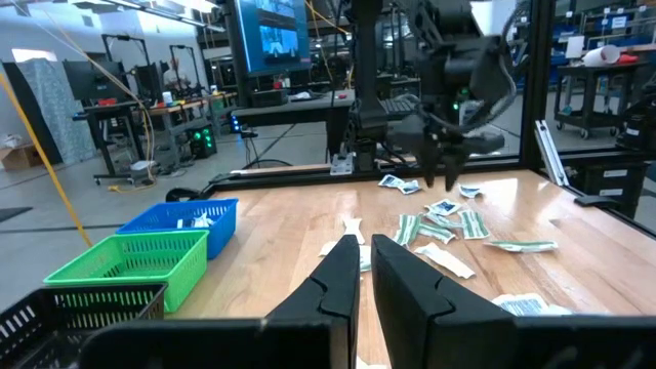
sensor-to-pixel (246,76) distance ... 114.4 cm
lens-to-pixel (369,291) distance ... 38.4 cm
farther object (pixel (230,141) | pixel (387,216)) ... pixel (230,141)
